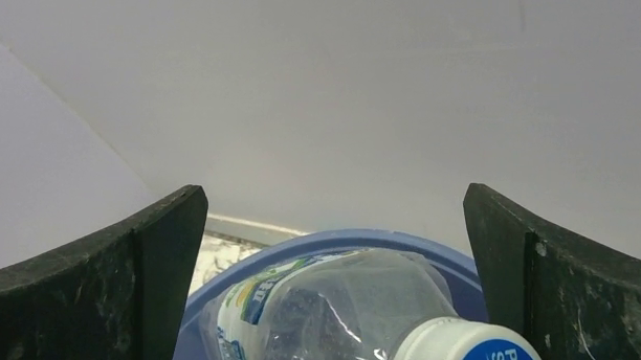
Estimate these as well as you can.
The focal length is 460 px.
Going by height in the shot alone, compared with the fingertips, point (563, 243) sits lower.
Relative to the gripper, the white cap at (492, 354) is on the right.
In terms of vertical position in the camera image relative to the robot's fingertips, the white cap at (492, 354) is further down.
